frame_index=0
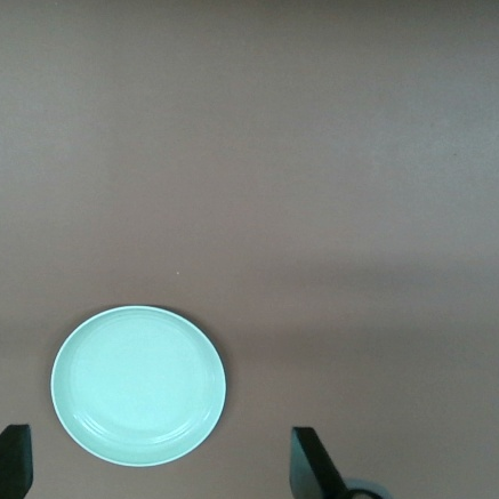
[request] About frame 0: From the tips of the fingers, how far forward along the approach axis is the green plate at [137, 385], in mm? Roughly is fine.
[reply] 350 mm
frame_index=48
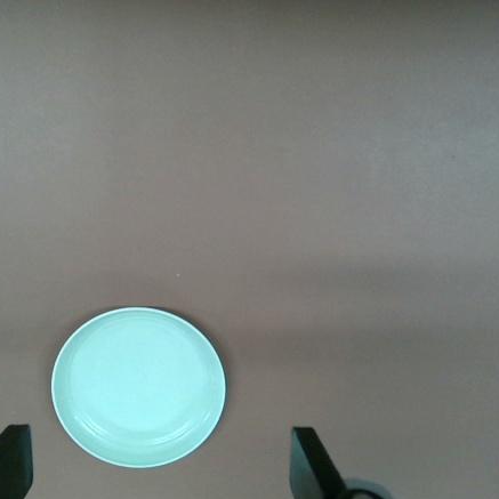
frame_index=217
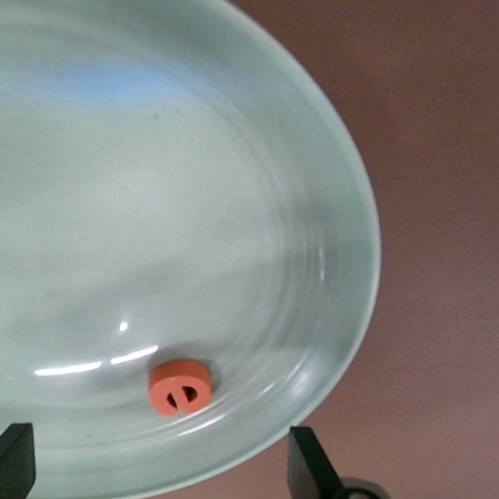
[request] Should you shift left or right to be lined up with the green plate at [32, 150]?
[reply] left
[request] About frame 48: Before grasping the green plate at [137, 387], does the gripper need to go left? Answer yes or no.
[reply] yes
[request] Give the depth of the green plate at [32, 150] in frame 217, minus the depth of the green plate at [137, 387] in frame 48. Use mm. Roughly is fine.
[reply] -410 mm
